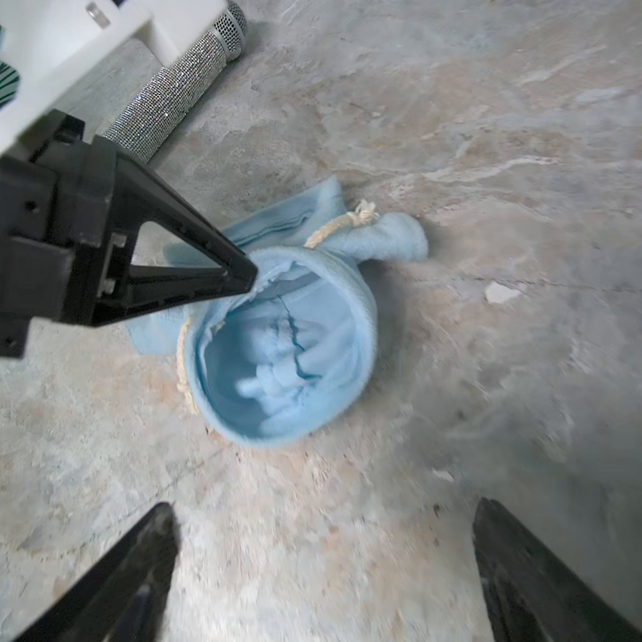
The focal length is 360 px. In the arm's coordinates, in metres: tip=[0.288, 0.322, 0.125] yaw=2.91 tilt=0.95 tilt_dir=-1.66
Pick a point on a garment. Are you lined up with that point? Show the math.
Garment: at (279, 349)
Spot straight below the gripper: (364, 516)
Gap right in the image ≈ -0.042 m
Gap up in the image ≈ 0.083 m
Image right, in the arm's axes = (cos(yaw), sin(yaw)) = (cos(2.91), sin(2.91)) = (-0.973, 0.230)
Image up, in the arm's axes = (-sin(yaw), cos(yaw)) = (-0.230, -0.973)
Move = gap right · image right + gap up · image up = -0.042 · (-0.973, 0.230) + 0.083 · (-0.230, -0.973) = (0.022, -0.090) m
Target = tip + move = (0.288, 0.322) + (0.022, -0.090) = (0.310, 0.232) m
Length of the move = √(0.022² + (-0.090)²) = 0.093 m
Lined up (within 0.02 m)? 0.093 ≥ 0.02, so no
